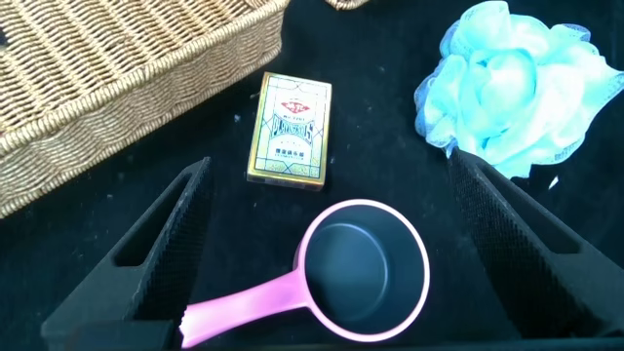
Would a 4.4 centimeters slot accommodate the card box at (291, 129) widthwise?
no
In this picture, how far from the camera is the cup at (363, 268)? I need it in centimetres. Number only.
24.9
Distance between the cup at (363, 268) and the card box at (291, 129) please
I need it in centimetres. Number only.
12.6
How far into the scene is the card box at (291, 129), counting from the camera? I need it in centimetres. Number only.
25.8
